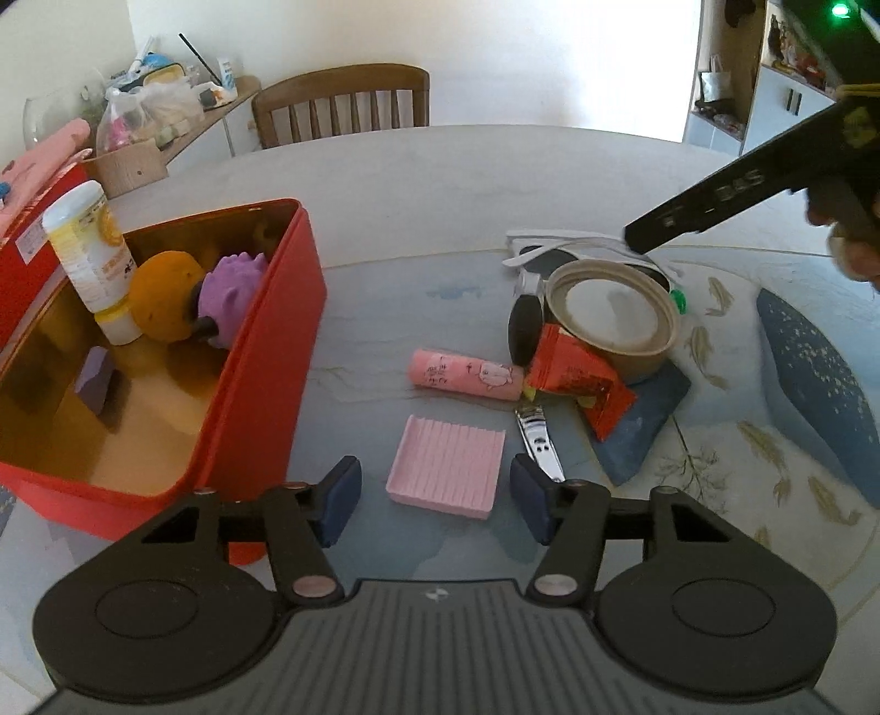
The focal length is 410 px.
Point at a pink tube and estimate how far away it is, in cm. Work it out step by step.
Pixel: (466, 375)
Edges: (409, 366), (524, 385)
Size in the image = √((524 − 409)² + (385 − 366)²) = 117 px
Real size ≈ 5.3 cm
Depth = focal length × real size ÷ size in the image = 410 × 5.3 ÷ 117 = 18.6 cm
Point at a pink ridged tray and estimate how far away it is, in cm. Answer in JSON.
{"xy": [447, 465], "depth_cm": 16.4}
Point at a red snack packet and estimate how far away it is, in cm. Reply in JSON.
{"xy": [578, 380], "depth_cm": 17.1}
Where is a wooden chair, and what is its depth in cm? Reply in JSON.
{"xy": [343, 82], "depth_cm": 83.1}
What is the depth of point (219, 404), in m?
0.121
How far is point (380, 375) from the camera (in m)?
0.205
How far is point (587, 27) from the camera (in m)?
0.793
